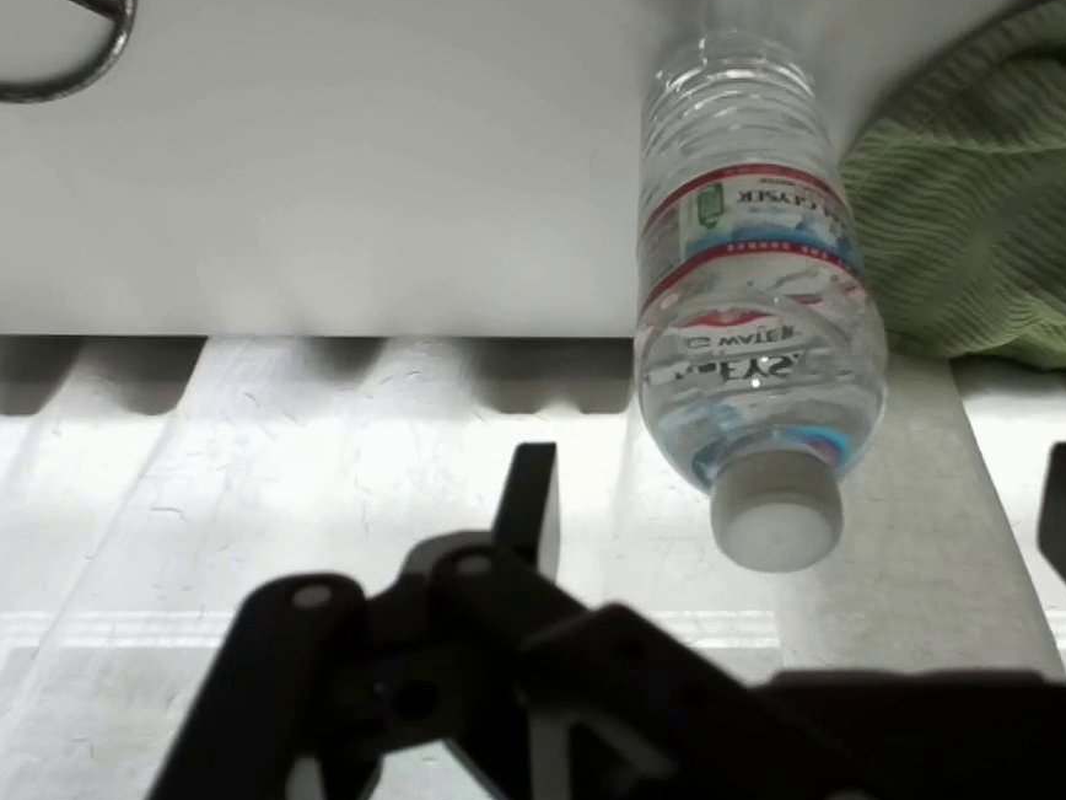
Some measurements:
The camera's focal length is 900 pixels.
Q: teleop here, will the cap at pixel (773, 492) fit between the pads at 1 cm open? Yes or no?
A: No
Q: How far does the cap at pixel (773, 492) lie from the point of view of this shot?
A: 18.3 cm
